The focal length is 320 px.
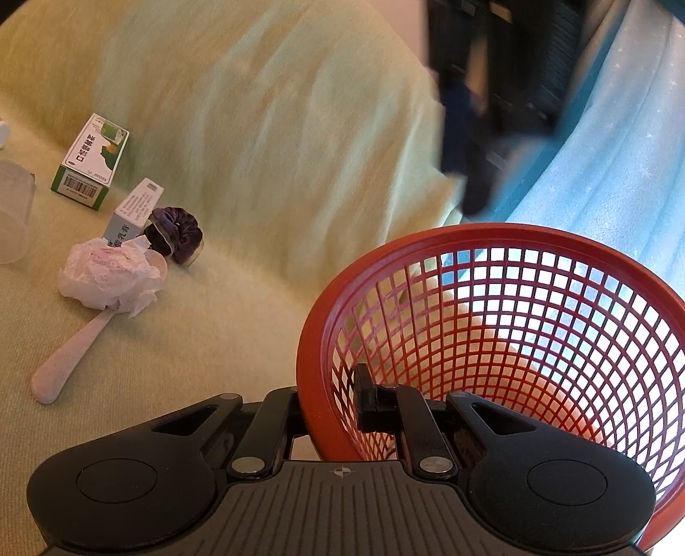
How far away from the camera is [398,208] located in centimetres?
45.3

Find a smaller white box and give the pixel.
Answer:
[133, 210]

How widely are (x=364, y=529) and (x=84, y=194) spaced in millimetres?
301

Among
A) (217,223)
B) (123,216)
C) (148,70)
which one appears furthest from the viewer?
(217,223)

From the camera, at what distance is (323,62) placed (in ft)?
1.097

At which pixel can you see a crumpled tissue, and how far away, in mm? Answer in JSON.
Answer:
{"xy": [111, 277], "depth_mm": 140}

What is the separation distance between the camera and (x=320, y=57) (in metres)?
0.328

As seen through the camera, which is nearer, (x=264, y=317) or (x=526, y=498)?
(x=526, y=498)

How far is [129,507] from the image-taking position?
0.109 ft

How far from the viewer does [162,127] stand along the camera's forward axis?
0.289 metres

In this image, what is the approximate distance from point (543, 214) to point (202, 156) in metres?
0.641

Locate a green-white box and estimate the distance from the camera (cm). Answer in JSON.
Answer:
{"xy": [90, 162], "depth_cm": 20.5}

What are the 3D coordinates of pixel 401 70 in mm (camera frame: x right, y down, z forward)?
(107, -307, 371)

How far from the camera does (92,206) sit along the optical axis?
0.706 feet

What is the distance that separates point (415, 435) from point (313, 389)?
33 mm

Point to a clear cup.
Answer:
(13, 213)

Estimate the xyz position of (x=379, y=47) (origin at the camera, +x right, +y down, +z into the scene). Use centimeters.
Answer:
(7.2, -33.0, 34.6)

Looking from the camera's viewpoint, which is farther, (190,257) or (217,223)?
(217,223)

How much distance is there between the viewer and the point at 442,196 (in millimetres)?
453

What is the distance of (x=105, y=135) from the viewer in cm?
23.3

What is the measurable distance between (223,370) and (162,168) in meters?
0.255

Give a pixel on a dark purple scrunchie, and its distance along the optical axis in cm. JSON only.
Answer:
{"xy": [176, 232], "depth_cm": 24.6}

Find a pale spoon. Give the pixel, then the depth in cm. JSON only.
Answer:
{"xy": [69, 363], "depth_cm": 10.4}
